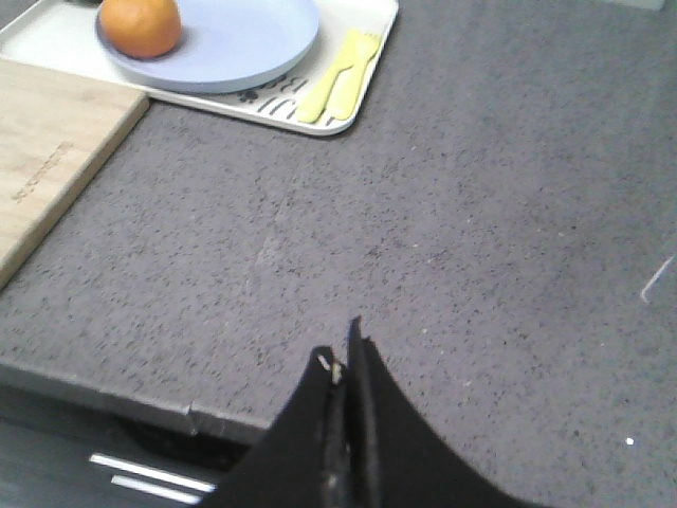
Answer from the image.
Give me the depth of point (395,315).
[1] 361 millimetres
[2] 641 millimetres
1
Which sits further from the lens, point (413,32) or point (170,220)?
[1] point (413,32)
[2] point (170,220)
1
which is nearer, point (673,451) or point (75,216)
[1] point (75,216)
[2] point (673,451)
2
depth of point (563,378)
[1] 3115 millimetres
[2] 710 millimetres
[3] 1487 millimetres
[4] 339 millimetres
4
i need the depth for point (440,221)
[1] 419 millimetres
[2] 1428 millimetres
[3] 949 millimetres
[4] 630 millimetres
1
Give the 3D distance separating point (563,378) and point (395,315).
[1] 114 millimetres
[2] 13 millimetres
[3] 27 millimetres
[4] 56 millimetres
1
